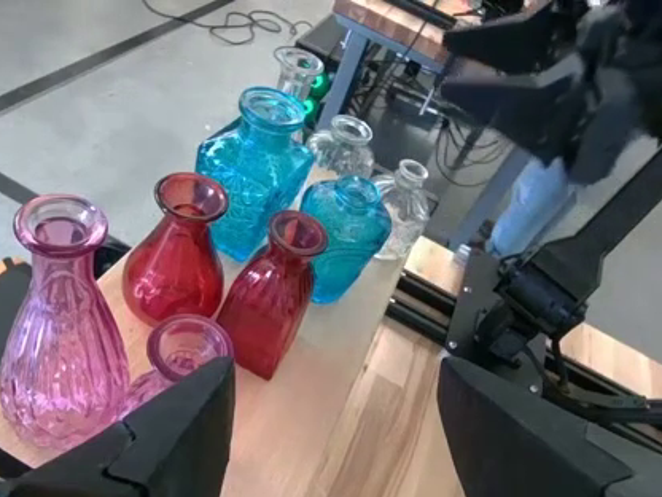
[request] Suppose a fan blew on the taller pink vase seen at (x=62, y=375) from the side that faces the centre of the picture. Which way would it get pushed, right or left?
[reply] Left
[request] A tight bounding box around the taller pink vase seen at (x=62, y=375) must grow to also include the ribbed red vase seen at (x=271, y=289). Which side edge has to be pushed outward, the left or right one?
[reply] Right
